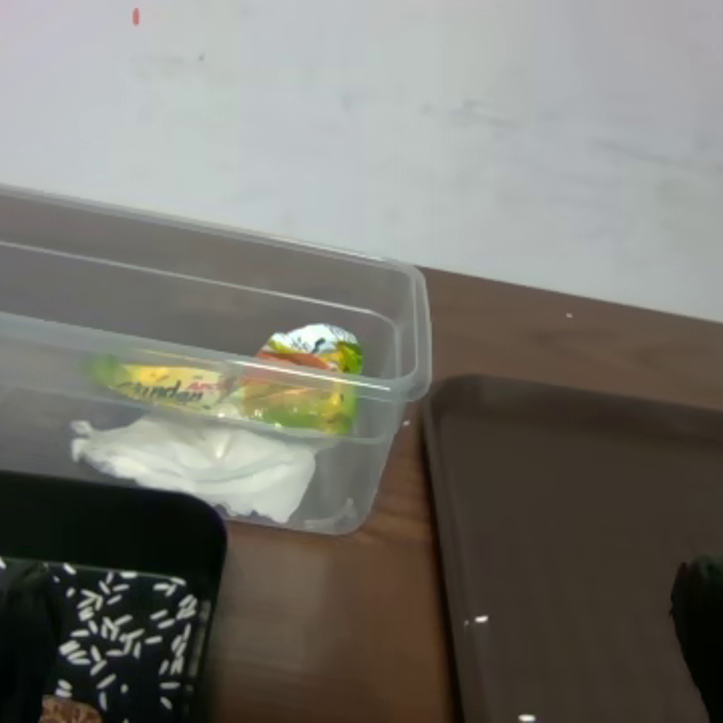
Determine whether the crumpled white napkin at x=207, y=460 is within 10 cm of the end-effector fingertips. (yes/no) no
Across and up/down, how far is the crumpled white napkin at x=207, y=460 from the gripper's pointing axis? left 7.2 cm, down 9.5 cm
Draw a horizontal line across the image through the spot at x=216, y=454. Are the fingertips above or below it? below
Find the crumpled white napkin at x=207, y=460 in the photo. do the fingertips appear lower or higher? lower
